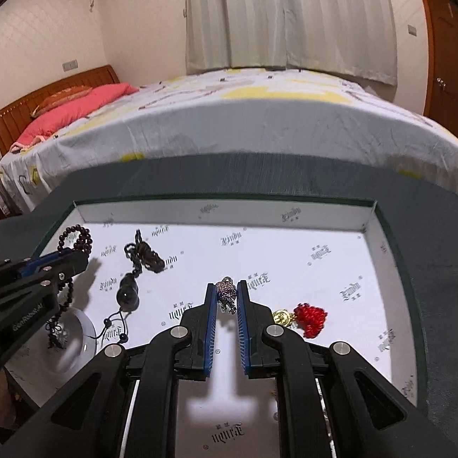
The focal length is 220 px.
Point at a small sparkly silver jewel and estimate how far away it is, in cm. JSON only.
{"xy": [224, 288], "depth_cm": 13.0}
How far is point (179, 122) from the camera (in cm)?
36.4
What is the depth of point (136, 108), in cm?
51.4
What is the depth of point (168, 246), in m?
0.190
